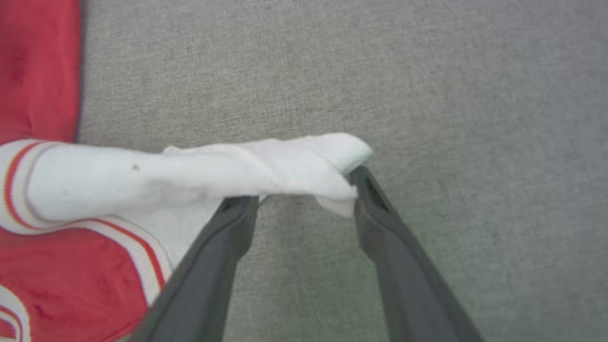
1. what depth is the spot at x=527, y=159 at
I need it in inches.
Approximately 4.9 in.
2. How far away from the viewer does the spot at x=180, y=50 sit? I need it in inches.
Somewhere near 6.1 in.
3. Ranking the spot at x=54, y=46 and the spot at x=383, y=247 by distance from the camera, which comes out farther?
The spot at x=54, y=46 is more distant.
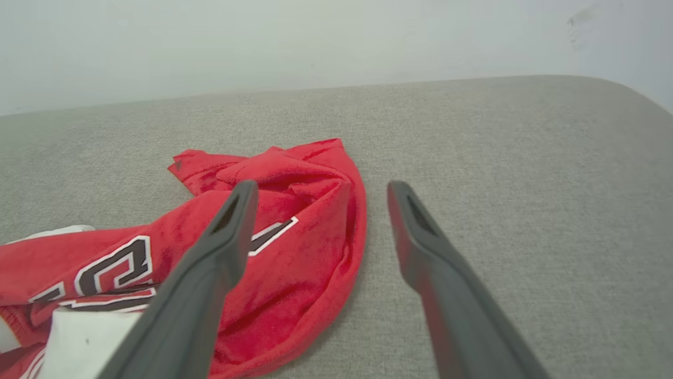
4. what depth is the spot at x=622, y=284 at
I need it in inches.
Approximately 8.2 in.
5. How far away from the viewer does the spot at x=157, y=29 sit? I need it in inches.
Somewhere near 21.5 in.
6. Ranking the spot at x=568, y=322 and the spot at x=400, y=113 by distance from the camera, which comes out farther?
The spot at x=400, y=113 is more distant.
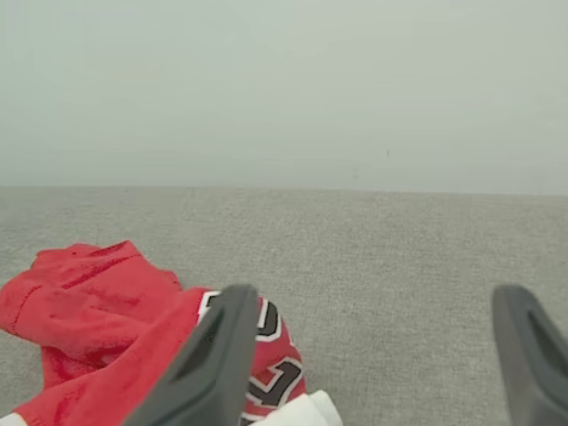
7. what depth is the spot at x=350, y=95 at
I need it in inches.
Approximately 25.1 in.
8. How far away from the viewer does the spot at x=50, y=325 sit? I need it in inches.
Somewhere near 11.8 in.
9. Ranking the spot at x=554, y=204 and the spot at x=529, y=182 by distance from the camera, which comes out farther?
The spot at x=529, y=182 is more distant.
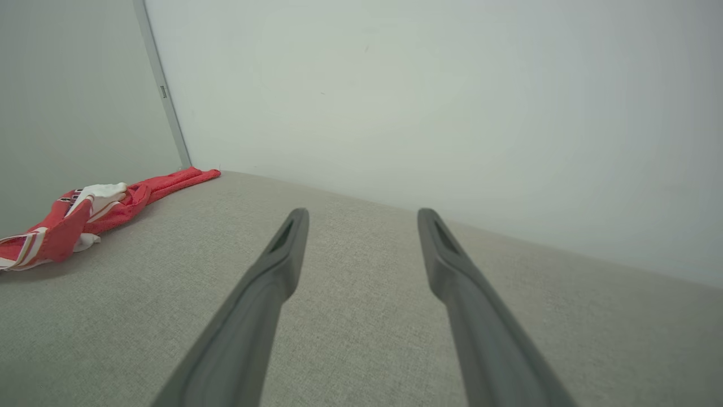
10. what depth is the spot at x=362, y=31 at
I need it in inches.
Approximately 21.5 in.
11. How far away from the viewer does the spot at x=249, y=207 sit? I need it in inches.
Somewhere near 18.7 in.
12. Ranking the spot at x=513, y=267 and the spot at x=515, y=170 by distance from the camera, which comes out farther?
The spot at x=515, y=170 is more distant.
